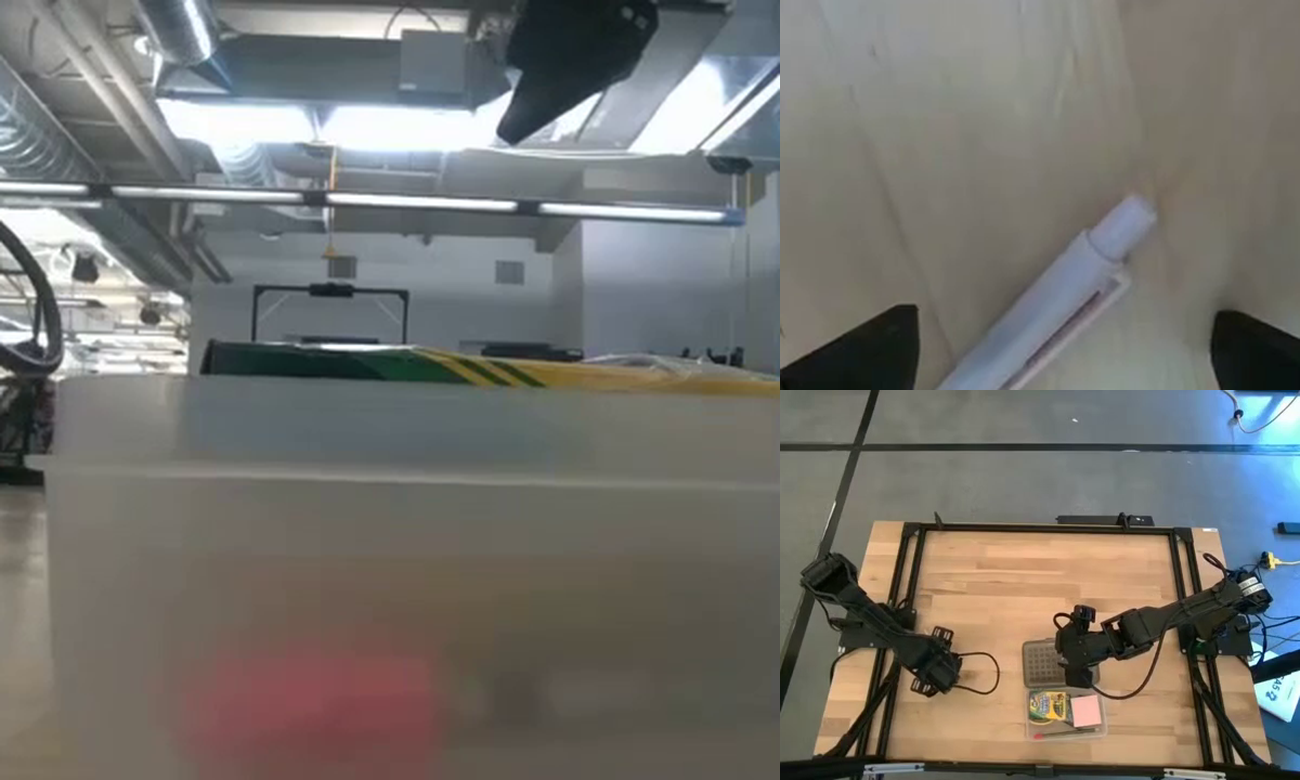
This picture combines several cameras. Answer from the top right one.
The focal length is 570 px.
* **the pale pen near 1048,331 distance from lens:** 105 millimetres
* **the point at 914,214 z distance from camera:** 102 millimetres
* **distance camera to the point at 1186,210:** 95 millimetres
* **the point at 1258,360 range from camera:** 90 millimetres
